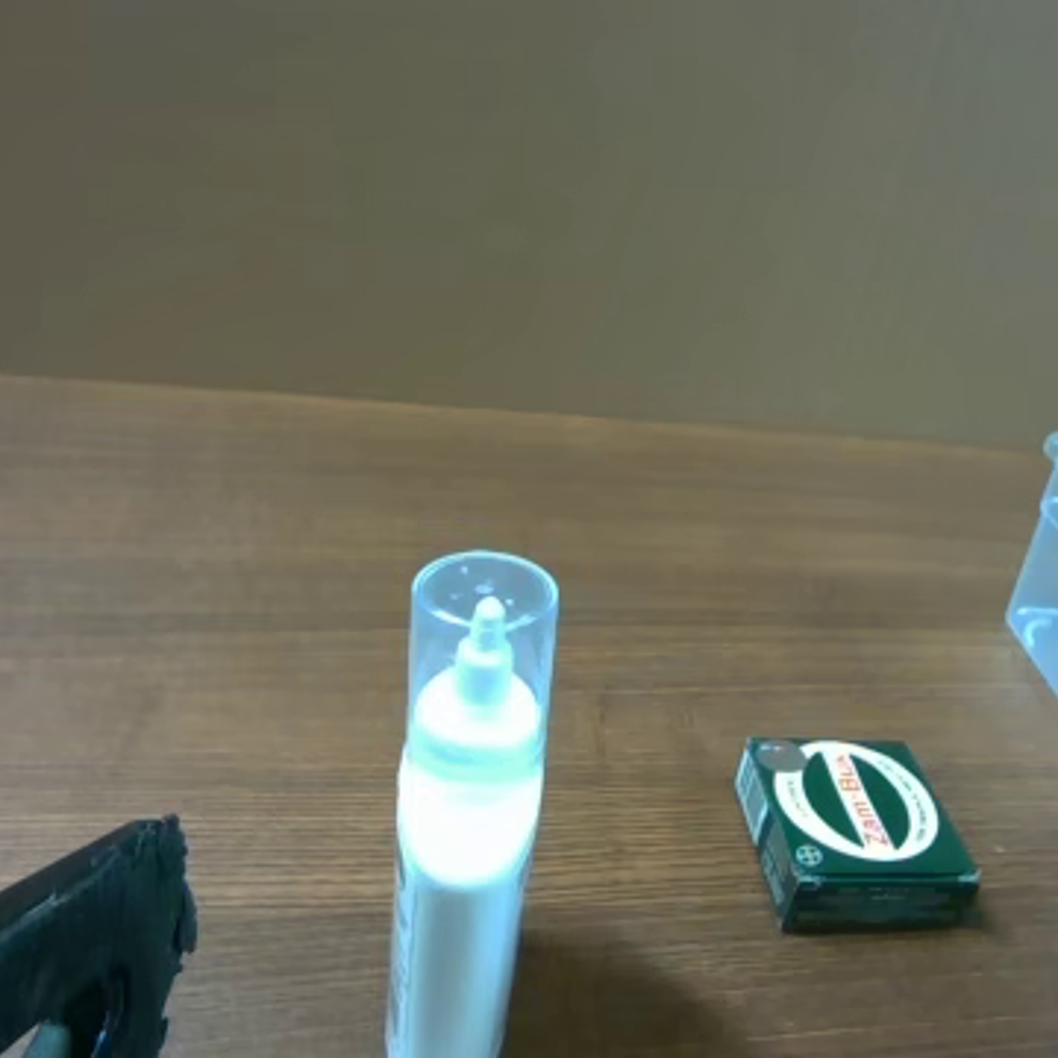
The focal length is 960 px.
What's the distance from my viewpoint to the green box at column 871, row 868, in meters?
0.297 meters.
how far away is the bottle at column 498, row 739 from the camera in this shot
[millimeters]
181 millimeters.
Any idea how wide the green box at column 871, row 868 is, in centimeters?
6.8 centimeters.
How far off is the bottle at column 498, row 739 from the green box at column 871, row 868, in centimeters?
16.5 centimeters.
